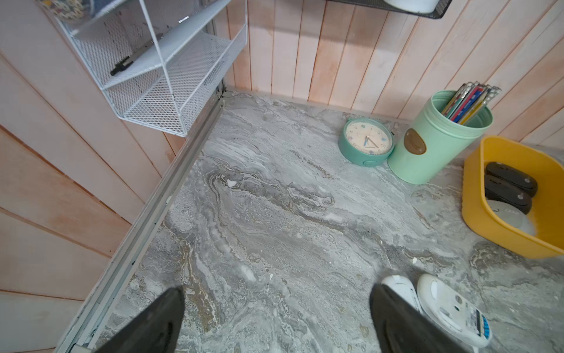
Quick one: depth of the upturned white mouse at x=454, y=308? Tell me briefly. Answer: Estimated at 29.6 cm.
Report the depth value at the surface at x=169, y=240. Tell me briefly. Answer: Around 36.3 cm.
is the camera less than 96 cm away from the surface at x=262, y=121 Answer: Yes.
Depth estimate for the surface at x=108, y=280, please. Tell me briefly. Answer: 36.0 cm from the camera.
How far does the camera sit from the surface at x=458, y=296? Tell me briefly. Answer: Close to 30.8 cm.
Which of these is closer to the viewer: the surface at x=345, y=267 or the surface at x=418, y=177? Tell me briefly. Answer: That would be the surface at x=345, y=267.
